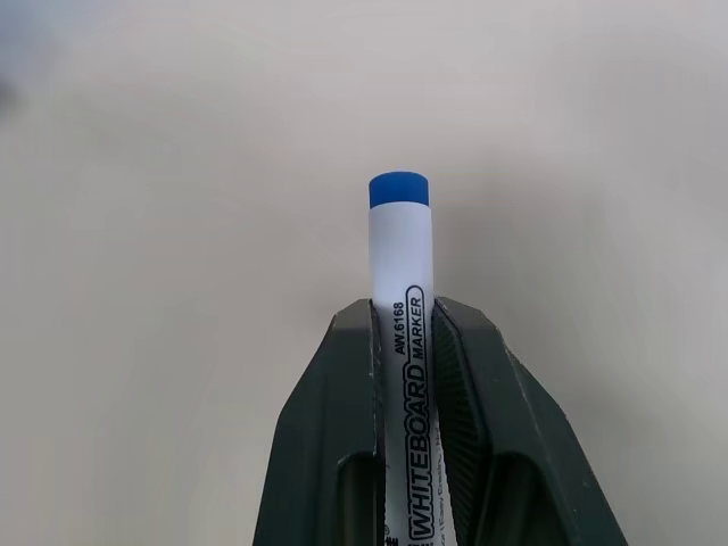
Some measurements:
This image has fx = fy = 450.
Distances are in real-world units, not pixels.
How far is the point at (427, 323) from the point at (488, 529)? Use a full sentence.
A straight line from the point at (427, 323) to the point at (488, 529) would be 37 mm long.
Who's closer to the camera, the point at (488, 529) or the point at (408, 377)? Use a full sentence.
Of the point at (408, 377) and the point at (488, 529), the one nearer the lens is the point at (488, 529).
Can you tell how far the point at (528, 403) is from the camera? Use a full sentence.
The distance from the camera to the point at (528, 403) is 63 mm.
